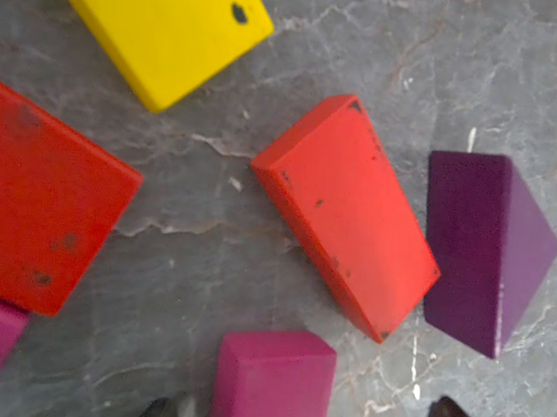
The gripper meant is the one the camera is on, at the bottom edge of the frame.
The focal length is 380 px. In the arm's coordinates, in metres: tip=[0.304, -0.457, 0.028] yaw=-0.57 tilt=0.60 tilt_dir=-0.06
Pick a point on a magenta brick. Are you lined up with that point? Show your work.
Magenta brick: pixel (275, 367)
Spot straight below the gripper: (293, 406)
Gap right in the picture ≈ -0.004 m
Gap up in the picture ≈ 0.013 m
Picture right, in the arm's axes = (cos(yaw), sin(yaw)) = (cos(-0.57), sin(-0.57)) = (0.842, -0.540)
Picture up, in the arm's axes = (-sin(yaw), cos(yaw)) = (0.540, 0.842)
Move = gap right × picture right + gap up × picture up = -0.004 × (0.842, -0.540) + 0.013 × (0.540, 0.842) = (0.004, 0.013) m
Target = tip + move = (0.304, -0.457) + (0.004, 0.013) = (0.308, -0.444) m
Length of the move = √(0.004² + 0.013²) = 0.014 m
Lined up (within 0.02 m)? 0.014 < 0.02, so yes
